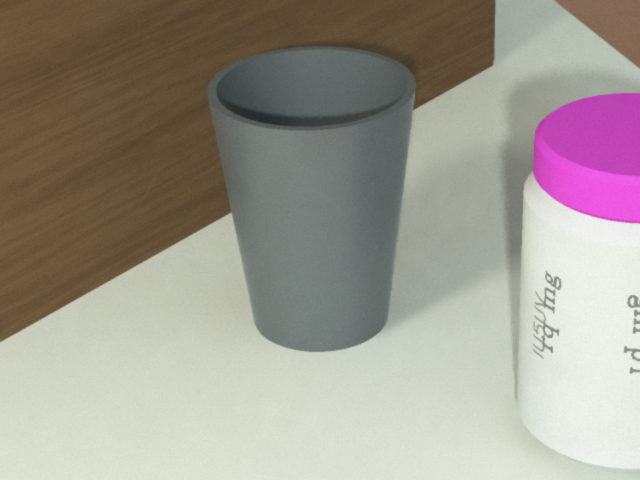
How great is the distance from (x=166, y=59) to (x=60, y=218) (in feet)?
0.240

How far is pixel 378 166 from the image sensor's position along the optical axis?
51.5 centimetres

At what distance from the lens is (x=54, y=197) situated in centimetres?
56.4

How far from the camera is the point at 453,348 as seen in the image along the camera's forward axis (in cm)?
55.0

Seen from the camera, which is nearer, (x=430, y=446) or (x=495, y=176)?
(x=430, y=446)

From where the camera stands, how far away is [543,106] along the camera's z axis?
2.382 feet

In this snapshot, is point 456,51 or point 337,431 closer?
point 337,431

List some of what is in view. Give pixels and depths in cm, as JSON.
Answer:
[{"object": "cup", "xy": [315, 187], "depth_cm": 51.0}]

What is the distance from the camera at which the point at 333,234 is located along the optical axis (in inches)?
20.54

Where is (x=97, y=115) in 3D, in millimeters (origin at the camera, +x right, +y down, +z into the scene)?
(-81, -46, 568)

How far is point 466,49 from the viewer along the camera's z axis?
74.8cm

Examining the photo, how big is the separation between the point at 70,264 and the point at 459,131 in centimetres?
20.9

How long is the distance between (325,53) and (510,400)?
0.140 meters

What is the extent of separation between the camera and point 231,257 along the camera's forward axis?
0.612 m

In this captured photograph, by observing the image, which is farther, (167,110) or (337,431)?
(167,110)

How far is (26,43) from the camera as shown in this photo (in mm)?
532

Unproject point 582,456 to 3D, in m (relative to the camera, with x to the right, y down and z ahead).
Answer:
(0.081, 0.067, 0.481)

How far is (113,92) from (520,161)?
0.641ft
